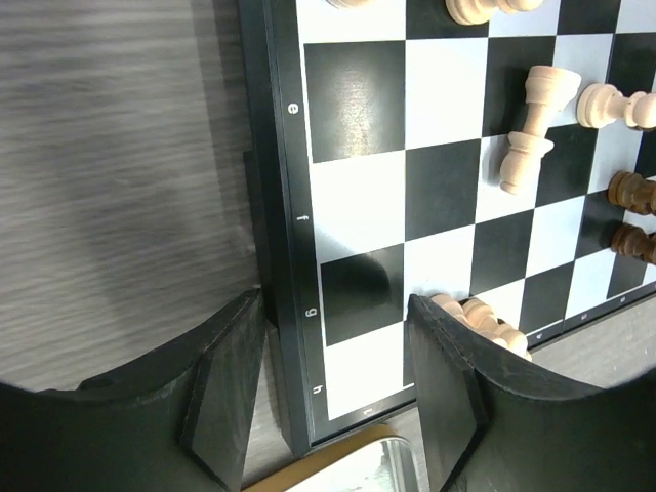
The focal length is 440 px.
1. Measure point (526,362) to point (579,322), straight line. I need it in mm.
Best guess: 187 mm.
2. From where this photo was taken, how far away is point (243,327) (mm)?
Maybe 112 mm.
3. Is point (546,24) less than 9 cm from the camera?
No
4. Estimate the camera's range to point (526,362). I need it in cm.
About 8.6 cm.
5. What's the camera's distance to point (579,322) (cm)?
Its depth is about 24.2 cm.
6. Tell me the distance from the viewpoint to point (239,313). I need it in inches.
About 4.7 in.
